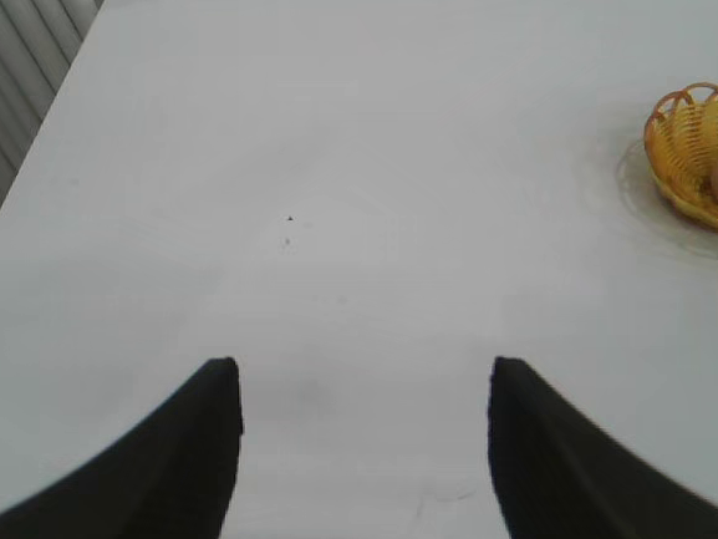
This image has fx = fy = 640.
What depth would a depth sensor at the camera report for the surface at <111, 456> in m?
0.086 meters.

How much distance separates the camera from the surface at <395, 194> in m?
0.423 meters.

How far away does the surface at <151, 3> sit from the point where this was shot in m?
0.552 meters.

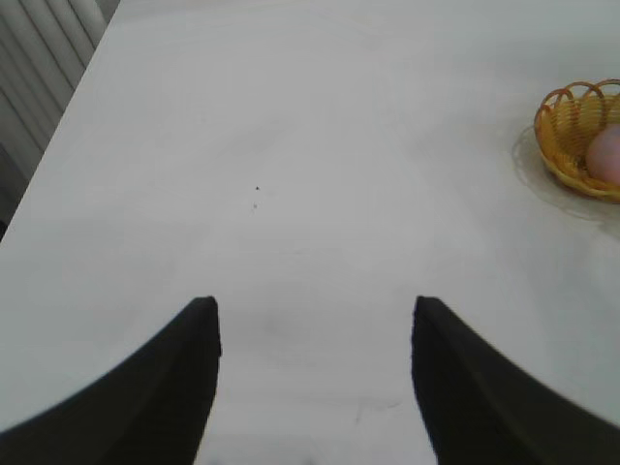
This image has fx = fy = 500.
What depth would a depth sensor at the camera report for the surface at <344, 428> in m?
0.305 meters.

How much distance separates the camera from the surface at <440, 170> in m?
0.422 meters.

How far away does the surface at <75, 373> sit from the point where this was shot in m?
0.324 meters.

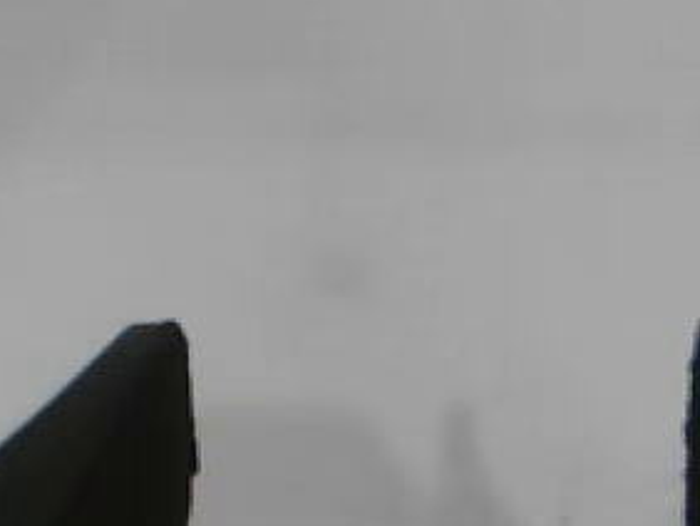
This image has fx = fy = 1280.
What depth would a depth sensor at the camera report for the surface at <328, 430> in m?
0.308 meters.

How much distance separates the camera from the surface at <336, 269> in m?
0.315 meters.

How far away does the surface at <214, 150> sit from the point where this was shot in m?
0.323 meters.

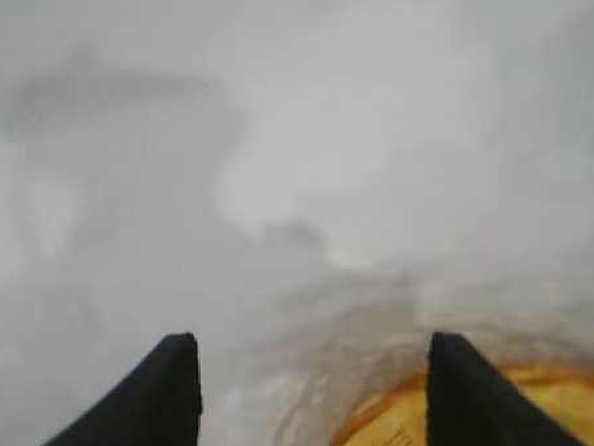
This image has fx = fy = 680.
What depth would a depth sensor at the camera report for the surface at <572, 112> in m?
0.252 meters.

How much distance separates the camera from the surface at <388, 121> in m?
0.246 meters.

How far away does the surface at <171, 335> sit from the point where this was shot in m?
0.117 meters.

